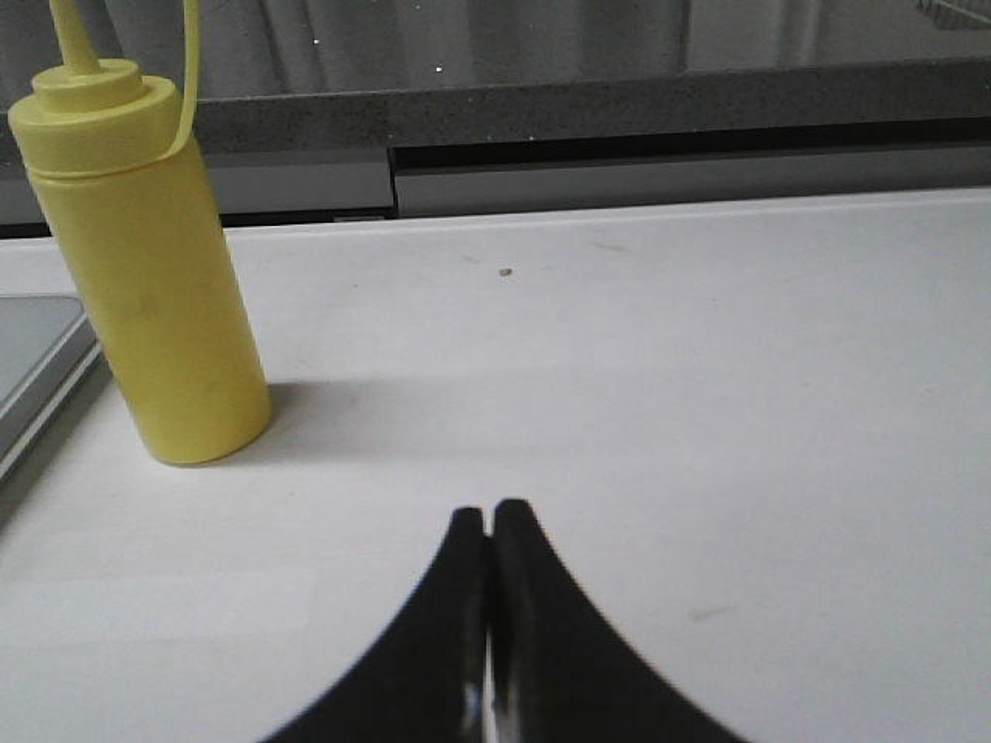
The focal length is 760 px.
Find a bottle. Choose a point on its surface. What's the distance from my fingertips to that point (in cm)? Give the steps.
Where the fingertips would meet: pixel (510, 563), depth ~ 11.7 cm
Bottle: pixel (147, 263), depth ~ 29.4 cm
Ahead = object depth - fingertip depth = 29.4 - 11.7 = 17.7 cm
Right of the fingertips ~ -13.4 cm
Down from the fingertips ~ -6.6 cm
Distance = sqrt(ahead**2 + right**2 + down**2) = sqrt(17.7**2 + (-13.4)**2 + (-6.6)**2) = 23.2 cm
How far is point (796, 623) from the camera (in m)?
0.272
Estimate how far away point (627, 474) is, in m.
0.338
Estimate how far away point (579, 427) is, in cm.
36.8
